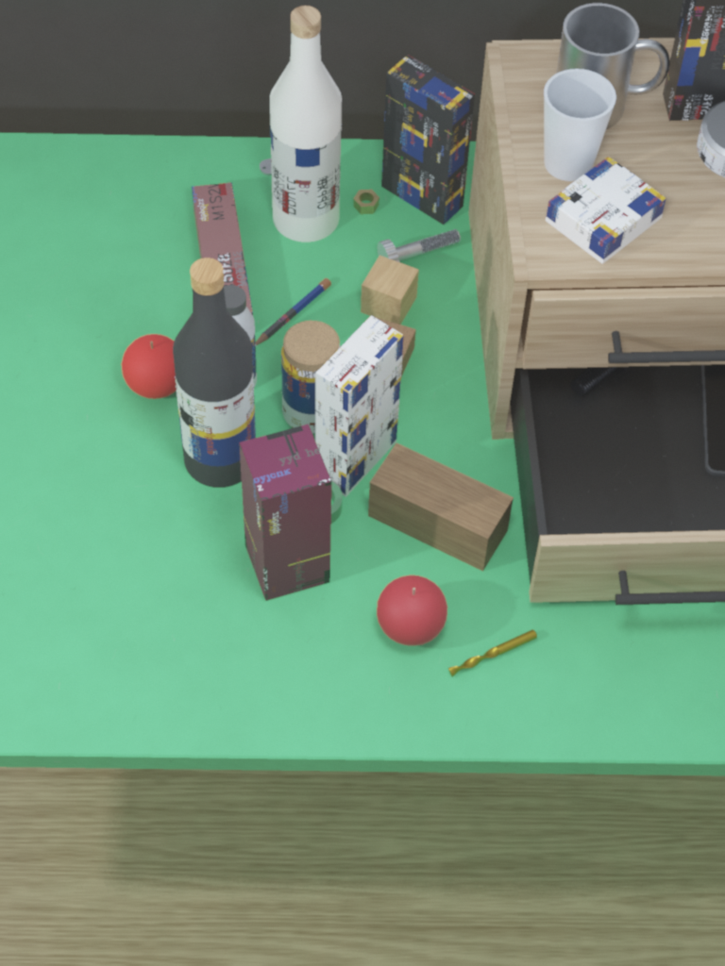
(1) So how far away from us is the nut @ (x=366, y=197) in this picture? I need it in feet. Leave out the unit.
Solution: 7.0
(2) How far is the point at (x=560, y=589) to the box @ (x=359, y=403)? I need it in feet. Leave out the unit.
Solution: 0.9
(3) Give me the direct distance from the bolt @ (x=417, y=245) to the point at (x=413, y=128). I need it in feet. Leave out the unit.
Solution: 0.4
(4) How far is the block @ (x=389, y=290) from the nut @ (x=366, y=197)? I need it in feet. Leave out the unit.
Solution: 0.6
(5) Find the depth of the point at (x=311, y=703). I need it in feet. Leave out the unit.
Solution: 5.8
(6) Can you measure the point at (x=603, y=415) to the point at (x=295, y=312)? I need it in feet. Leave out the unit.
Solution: 1.2
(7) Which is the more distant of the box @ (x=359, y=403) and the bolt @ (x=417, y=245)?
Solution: bolt
